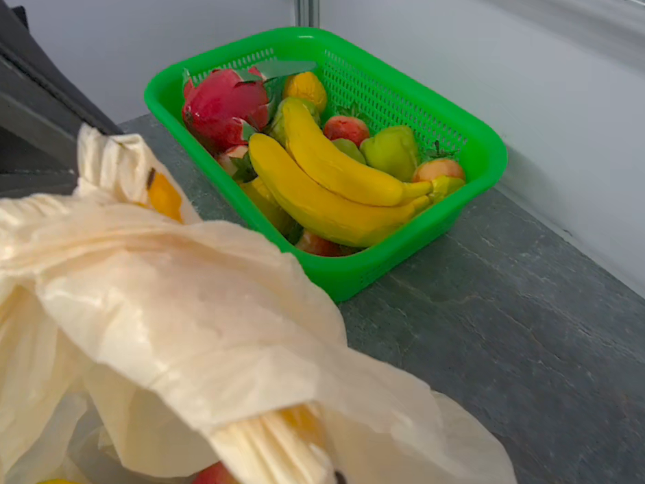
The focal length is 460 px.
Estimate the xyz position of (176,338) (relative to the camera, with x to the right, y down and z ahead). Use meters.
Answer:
(-0.024, 0.015, 0.076)

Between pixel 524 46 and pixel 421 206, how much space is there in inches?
8.63

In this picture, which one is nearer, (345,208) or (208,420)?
(208,420)

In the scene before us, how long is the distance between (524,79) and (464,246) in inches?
7.29

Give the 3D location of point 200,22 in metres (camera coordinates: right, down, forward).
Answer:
(-0.184, -0.310, 0.687)

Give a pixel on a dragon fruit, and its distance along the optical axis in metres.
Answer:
[222,102], 0.523 metres

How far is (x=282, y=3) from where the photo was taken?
2.474ft

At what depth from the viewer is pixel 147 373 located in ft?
0.246

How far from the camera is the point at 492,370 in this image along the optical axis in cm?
41.3

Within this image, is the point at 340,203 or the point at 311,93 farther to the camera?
the point at 311,93

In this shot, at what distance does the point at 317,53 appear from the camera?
0.624 meters

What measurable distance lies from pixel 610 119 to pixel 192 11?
1.830 feet

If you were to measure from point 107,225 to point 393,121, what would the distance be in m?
0.507

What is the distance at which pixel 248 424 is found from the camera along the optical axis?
76mm

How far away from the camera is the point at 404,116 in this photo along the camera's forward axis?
0.546 m

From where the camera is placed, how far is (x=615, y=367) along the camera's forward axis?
0.416m

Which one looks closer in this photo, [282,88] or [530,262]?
[530,262]

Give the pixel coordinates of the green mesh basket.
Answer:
[465, 181]

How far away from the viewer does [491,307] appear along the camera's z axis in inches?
17.92
